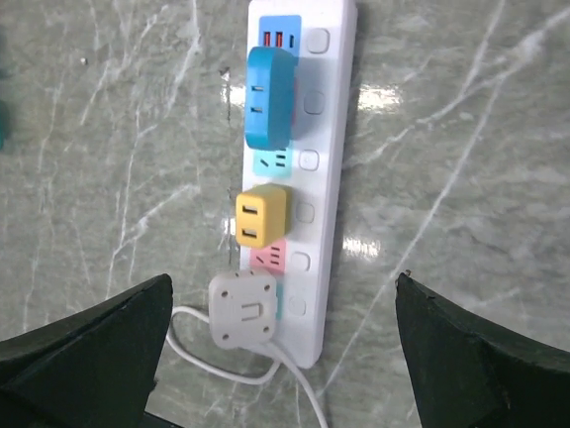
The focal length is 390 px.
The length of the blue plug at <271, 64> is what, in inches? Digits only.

2.4

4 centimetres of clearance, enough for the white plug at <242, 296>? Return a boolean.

False

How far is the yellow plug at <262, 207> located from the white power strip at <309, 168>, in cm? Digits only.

5.3

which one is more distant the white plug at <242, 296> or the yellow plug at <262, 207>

white plug

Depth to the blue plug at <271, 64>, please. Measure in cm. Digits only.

23.6

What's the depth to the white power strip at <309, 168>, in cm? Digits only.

30.0

